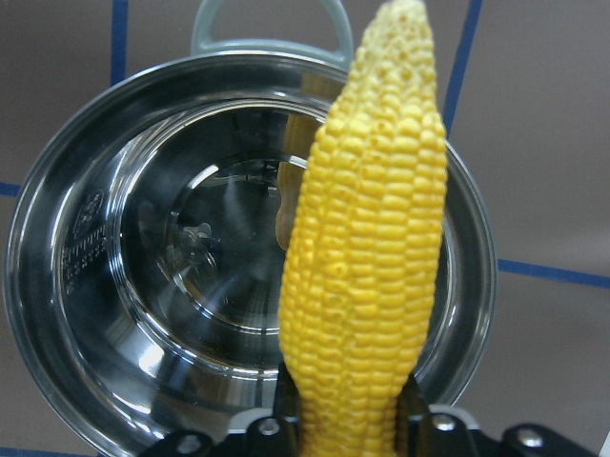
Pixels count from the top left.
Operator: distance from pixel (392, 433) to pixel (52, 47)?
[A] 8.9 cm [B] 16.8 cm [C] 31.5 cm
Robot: [C] 31.5 cm
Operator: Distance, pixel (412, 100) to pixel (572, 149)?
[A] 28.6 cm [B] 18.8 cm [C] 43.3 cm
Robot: [A] 28.6 cm
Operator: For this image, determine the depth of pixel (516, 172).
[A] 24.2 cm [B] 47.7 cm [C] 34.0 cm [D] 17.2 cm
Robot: [C] 34.0 cm
